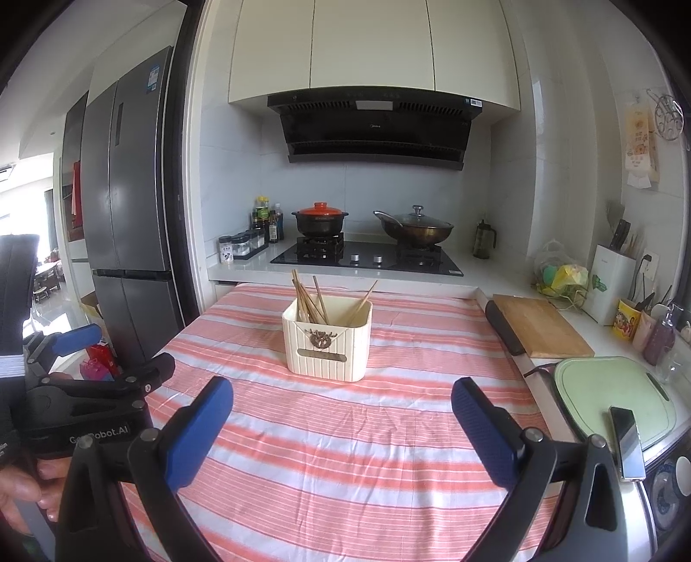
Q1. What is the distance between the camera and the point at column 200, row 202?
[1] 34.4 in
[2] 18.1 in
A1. 1

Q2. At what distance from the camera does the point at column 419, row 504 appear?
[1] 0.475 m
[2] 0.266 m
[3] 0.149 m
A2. 2

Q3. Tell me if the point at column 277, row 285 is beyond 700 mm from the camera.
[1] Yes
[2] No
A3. 1

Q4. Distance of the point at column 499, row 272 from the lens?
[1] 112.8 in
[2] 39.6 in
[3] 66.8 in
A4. 2

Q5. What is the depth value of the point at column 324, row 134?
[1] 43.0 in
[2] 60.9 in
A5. 1

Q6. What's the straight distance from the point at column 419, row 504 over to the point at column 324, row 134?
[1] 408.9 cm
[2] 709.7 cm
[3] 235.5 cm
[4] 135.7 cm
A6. 4

